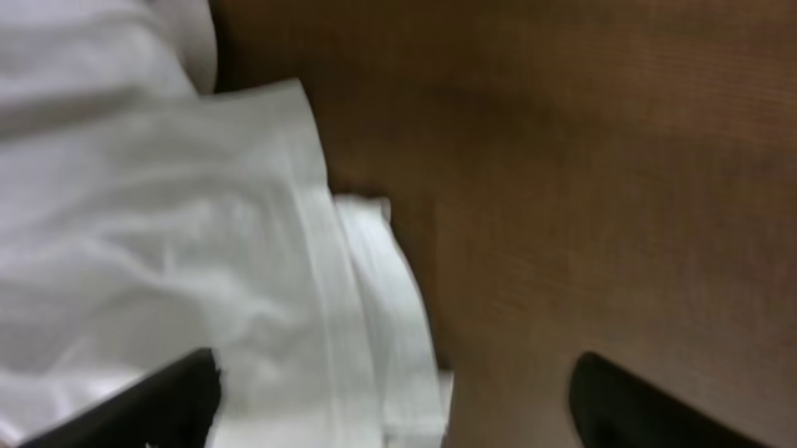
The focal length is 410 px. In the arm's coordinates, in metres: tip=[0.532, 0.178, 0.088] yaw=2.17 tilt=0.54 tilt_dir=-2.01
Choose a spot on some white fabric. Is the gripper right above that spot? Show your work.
White fabric: pixel (183, 247)
Spot straight below the gripper: (456, 304)
Offset right in the picture ≈ -0.130 m
Offset up in the picture ≈ 0.026 m
Picture right, in the arm's axes = (cos(yaw), sin(yaw)) = (cos(2.17), sin(2.17)) = (-0.564, 0.826)
Picture up, in the arm's axes = (-sin(yaw), cos(yaw)) = (-0.826, -0.564)
Move = offset right × picture right + offset up × picture up = -0.130 × (-0.564, 0.826) + 0.026 × (-0.826, -0.564) = (0.052, -0.122) m
Goal = tip + move = (0.532, 0.178) + (0.052, -0.122) = (0.584, 0.056) m
Length of the move = √(0.052² + (-0.122)²) = 0.133 m
Lined up (within 0.02 m)? 0.133 ≥ 0.02, so no
